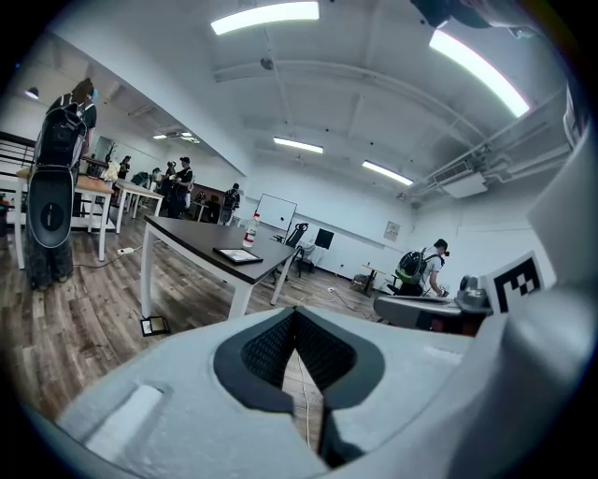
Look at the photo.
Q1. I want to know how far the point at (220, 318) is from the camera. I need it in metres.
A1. about 1.098m

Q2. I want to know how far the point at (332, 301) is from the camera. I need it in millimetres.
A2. about 2362mm

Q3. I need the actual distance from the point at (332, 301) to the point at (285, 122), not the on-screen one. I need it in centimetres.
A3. about 415.4cm

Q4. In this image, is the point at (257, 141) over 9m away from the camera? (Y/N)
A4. N

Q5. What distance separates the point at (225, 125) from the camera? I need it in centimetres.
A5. about 272.3cm

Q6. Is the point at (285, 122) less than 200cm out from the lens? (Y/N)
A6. N

